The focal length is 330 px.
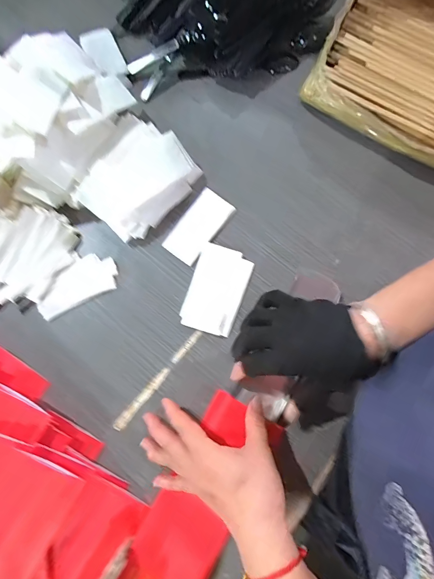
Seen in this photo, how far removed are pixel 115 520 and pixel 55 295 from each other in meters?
0.25

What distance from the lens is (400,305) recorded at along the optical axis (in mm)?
290

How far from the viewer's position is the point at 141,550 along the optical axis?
12.77 inches

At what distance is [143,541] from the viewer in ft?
1.08

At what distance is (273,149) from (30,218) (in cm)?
31.6

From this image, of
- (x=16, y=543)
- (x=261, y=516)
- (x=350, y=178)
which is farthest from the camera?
(x=350, y=178)

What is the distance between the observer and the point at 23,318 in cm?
38.3

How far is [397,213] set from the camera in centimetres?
40.1

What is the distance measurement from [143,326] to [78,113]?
256 mm

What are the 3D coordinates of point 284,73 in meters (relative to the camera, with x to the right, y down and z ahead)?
(0.096, -0.307, 0.464)

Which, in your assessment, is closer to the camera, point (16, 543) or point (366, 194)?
point (16, 543)

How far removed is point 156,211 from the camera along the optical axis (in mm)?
401

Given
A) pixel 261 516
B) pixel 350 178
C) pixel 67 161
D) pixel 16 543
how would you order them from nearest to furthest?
pixel 261 516
pixel 16 543
pixel 67 161
pixel 350 178

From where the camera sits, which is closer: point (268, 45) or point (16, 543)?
point (16, 543)

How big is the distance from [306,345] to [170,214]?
0.757ft

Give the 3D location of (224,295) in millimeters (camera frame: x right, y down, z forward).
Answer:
(9, 7, 391)

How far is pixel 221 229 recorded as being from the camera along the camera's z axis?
407 mm

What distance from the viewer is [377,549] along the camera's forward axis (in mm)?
190

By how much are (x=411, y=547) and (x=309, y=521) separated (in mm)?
241

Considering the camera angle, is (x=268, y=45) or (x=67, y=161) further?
(x=268, y=45)

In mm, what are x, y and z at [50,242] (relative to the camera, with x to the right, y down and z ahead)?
(-199, -56, 390)

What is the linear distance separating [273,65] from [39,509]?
604 mm

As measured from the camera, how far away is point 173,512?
340 mm
